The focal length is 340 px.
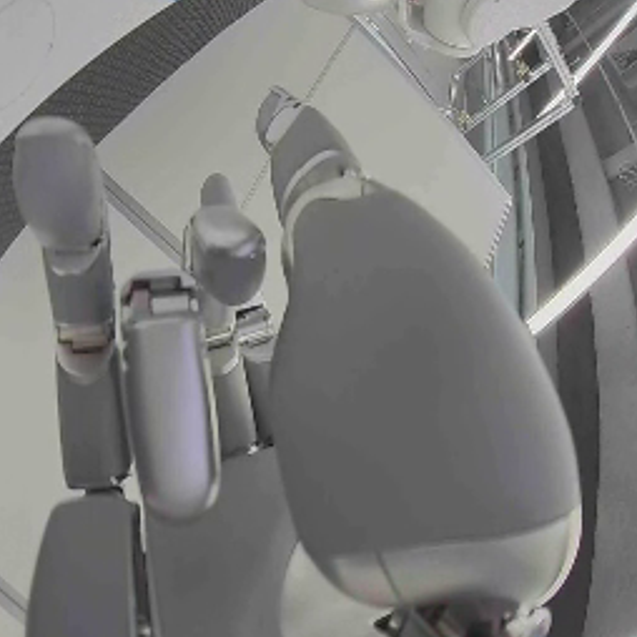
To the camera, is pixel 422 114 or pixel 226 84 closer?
pixel 226 84

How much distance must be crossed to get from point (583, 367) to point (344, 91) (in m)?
2.220

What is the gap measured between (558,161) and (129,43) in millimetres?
3573

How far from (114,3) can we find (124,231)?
89.3 centimetres

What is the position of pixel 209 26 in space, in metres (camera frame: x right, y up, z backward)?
(-0.161, 0.333, -0.396)

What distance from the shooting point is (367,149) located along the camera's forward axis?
124.7 centimetres

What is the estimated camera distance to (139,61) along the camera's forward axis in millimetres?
289

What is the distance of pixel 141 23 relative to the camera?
0.793ft

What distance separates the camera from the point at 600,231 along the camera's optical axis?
2025 mm

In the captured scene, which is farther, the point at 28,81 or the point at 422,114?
the point at 422,114

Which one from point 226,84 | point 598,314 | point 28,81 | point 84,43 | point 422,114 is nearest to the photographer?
point 28,81

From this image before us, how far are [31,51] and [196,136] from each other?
0.980 m

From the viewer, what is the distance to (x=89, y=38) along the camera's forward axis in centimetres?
18.0

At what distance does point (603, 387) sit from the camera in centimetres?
182.9

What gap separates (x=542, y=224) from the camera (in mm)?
2567

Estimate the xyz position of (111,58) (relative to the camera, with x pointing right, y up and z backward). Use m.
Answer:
(-0.194, 0.184, -0.237)

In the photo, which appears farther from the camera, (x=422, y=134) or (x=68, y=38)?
(x=422, y=134)

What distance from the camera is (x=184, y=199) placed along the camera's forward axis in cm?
103.9

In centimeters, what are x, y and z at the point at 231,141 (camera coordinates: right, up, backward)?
(-30.3, 48.3, -107.9)

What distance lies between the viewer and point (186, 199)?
1.041m

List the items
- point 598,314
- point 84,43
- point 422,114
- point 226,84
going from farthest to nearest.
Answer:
1. point 598,314
2. point 422,114
3. point 226,84
4. point 84,43

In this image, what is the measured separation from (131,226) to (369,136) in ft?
3.006

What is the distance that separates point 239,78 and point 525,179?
283.7 cm
